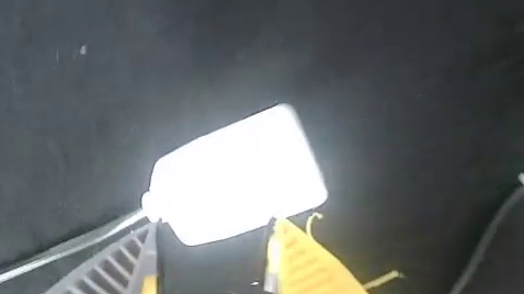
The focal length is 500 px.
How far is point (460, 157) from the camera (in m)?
0.17
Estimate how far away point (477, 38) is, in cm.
15.0
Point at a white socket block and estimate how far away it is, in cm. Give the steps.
Pixel: (237, 176)
Opposite edges: (211, 133), (250, 231)
Size in the image = sqrt((250 - 211)^2 + (231 - 133)^2) = 105 px
True size ≈ 3.2 cm
Distance from the camera = focal length * true size / size in the image = 500 * 3.2 / 105 = 15.2 cm
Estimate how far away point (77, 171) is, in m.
0.17
